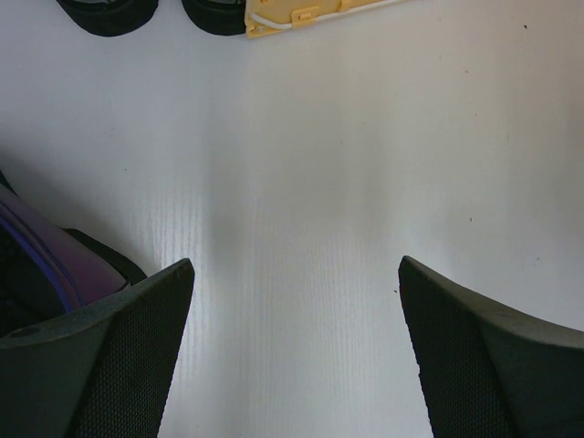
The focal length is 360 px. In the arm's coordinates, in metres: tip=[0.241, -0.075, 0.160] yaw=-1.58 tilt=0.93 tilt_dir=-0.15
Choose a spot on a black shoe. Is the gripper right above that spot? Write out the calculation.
Black shoe: at (102, 17)
Going straight down, the gripper lands at: (262, 249)
Offset right in the image ≈ -0.117 m
Offset up in the image ≈ 0.168 m
Image right, in the arm's axes = (cos(yaw), sin(yaw)) = (cos(-1.58), sin(-1.58)) = (-0.009, -1.000)
Image up, in the arm's axes = (-sin(yaw), cos(yaw)) = (1.000, -0.009)
Move = offset right × image right + offset up × image up = -0.117 × (-0.009, -1.000) + 0.168 × (1.000, -0.009) = (0.169, 0.115) m
Goal = tip + move = (0.241, -0.075) + (0.169, 0.115) = (0.410, 0.040) m
Distance to move = √(0.169² + 0.115²) = 0.204 m
Lined up (within 0.02 m)? 0.204 ≥ 0.02, so no
